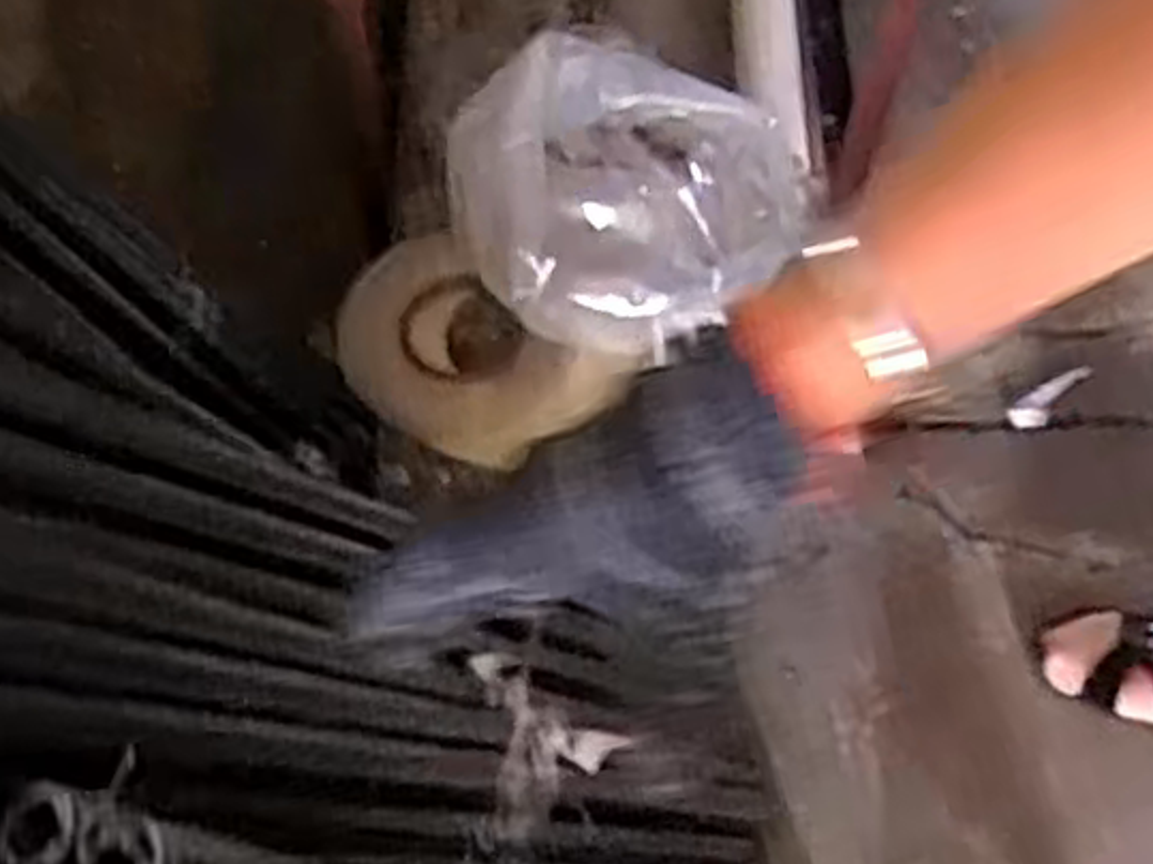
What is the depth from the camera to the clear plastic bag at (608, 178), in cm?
98.2
